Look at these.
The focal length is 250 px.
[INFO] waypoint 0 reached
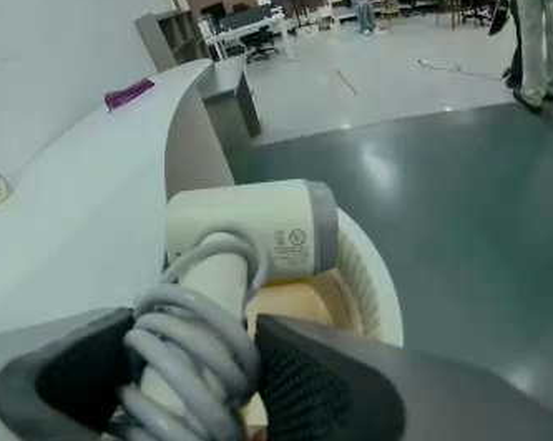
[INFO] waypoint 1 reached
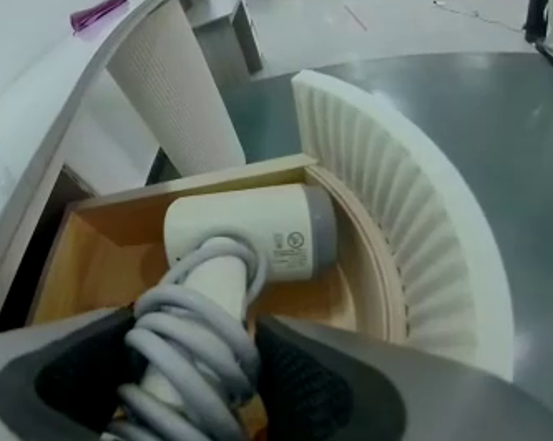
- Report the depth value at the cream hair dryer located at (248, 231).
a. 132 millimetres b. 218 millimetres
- a.
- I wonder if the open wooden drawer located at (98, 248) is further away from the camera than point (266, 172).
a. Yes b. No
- a.
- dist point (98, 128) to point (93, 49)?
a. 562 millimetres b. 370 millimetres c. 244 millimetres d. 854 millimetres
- d.
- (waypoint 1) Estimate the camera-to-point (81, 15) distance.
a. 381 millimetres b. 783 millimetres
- a.
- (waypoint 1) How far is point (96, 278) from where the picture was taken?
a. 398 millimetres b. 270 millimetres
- b.
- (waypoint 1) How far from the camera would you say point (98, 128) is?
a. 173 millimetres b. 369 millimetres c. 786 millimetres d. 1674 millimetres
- c.
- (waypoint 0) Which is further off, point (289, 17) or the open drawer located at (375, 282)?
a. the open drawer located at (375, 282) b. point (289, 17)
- b.
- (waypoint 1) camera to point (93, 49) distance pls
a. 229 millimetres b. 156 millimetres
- b.
